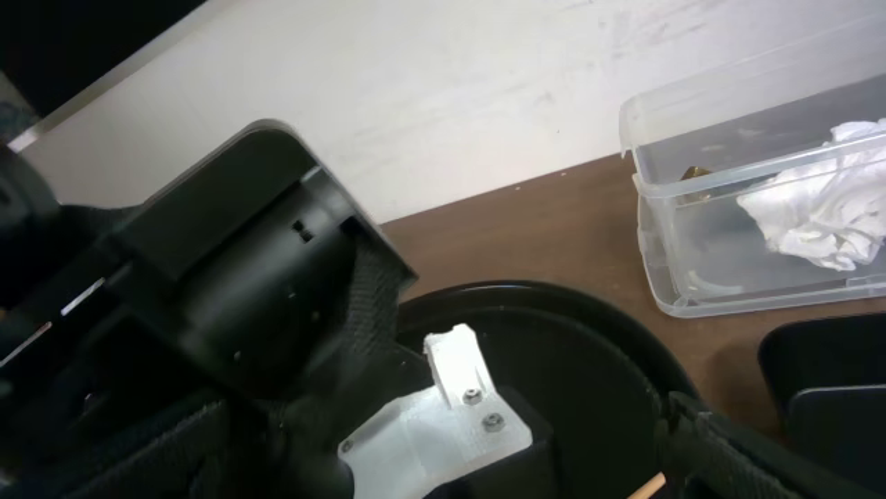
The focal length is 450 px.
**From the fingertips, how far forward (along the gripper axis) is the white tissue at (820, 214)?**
It's 17.8 cm.

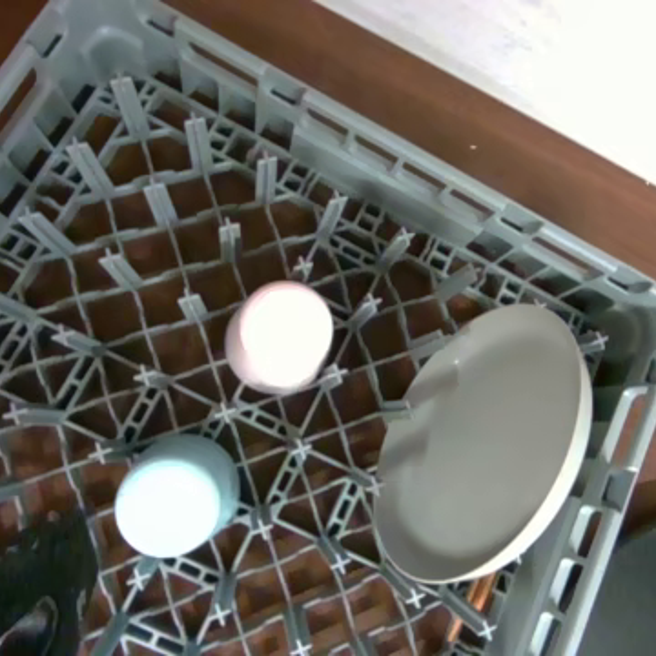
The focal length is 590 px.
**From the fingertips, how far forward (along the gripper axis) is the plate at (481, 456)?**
It's 22.1 cm.

